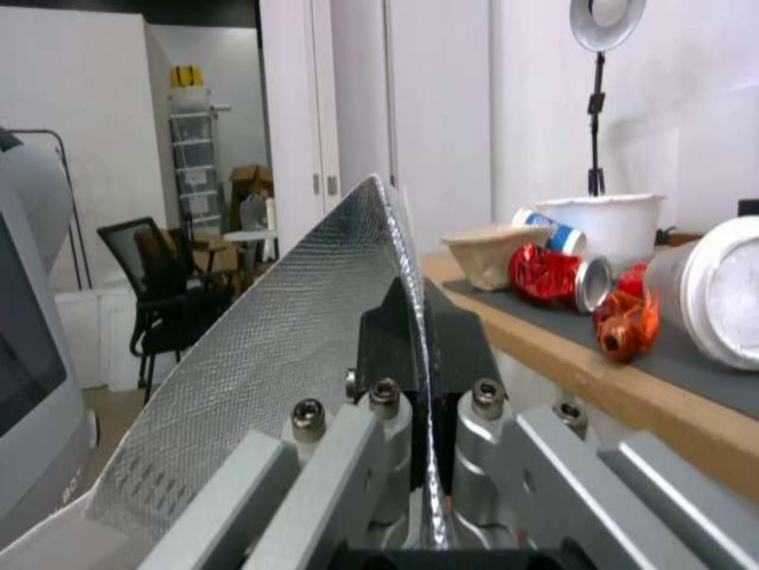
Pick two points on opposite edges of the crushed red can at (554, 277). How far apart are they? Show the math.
Real span ≈ 13.1 cm
Opposite edges: (508, 269), (610, 288)
Span in the image = sqrt((610 - 508)^2 + (288 - 269)^2) = 104 px
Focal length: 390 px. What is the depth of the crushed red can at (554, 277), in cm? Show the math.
Distance = focal length * real span / span in the image = 390 * 13.1 / 104 = 49.1 cm
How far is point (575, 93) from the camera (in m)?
1.141
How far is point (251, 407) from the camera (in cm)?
16.8
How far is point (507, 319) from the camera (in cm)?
47.4
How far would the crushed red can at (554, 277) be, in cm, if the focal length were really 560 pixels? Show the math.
Distance = focal length * real span / span in the image = 560 * 13.1 / 104 = 70.5 cm
